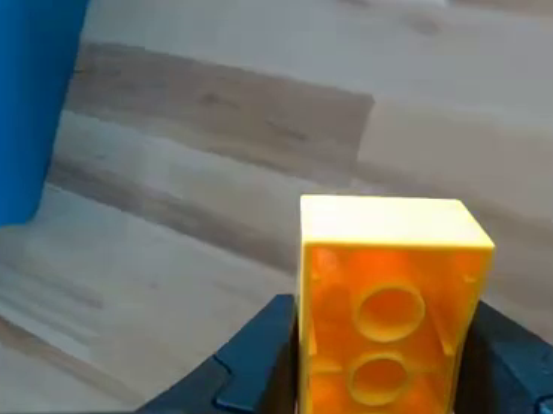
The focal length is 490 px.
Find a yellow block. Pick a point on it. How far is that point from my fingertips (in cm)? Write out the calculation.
Where the fingertips would meet: at (368, 311), depth ≈ 10.9 cm
Yellow block: at (396, 251), depth ≈ 7.9 cm
Ahead = object depth − fingertip depth = 7.9 − 10.9 = -3.0 cm
Right of the fingertips ≈ 0.2 cm
Down from the fingertips ≈ -1.5 cm
Straight-line distance = √(ahead² + right² + down²) = √((-3.0)² + 0.2² + (-1.5)²) = 3.4 cm
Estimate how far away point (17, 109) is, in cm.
25.7
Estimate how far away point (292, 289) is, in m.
0.229
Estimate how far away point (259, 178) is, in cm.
23.7
